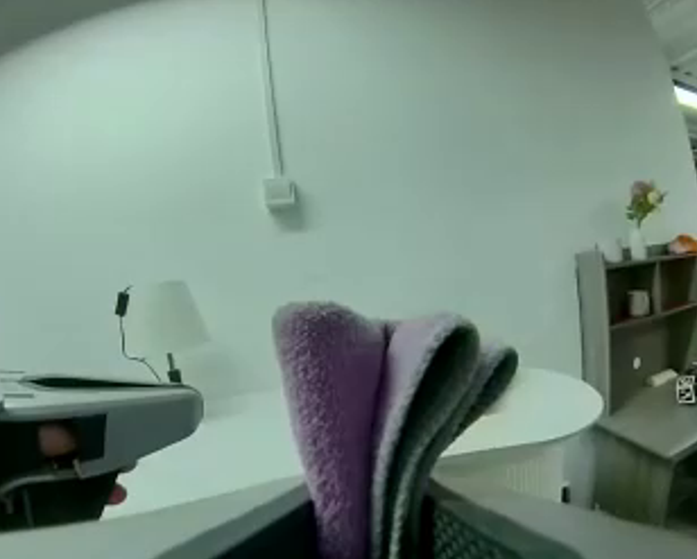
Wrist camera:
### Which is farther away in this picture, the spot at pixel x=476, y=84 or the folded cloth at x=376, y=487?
the spot at pixel x=476, y=84

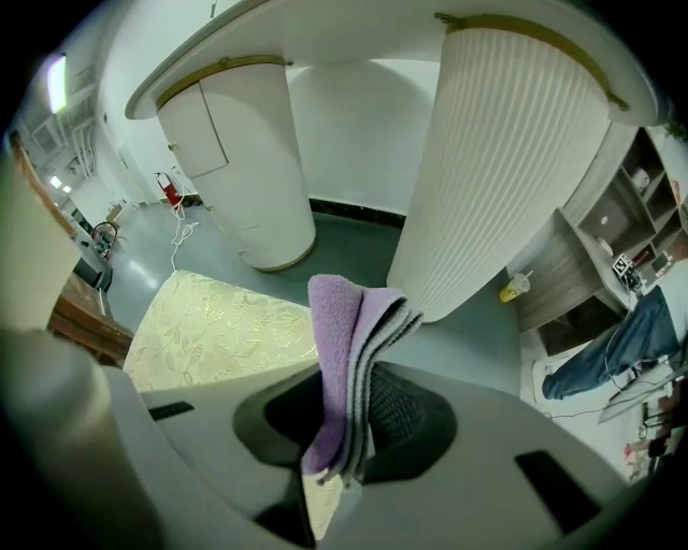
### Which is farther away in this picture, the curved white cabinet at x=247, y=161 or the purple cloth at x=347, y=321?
the curved white cabinet

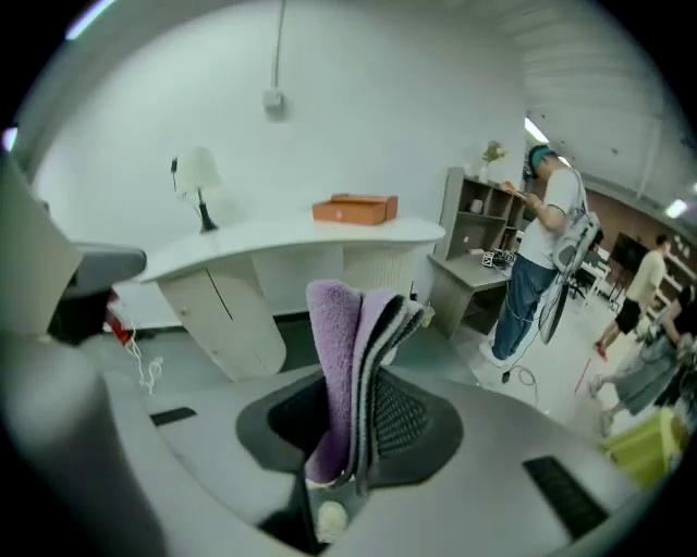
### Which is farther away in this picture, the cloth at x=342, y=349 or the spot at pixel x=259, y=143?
the spot at pixel x=259, y=143

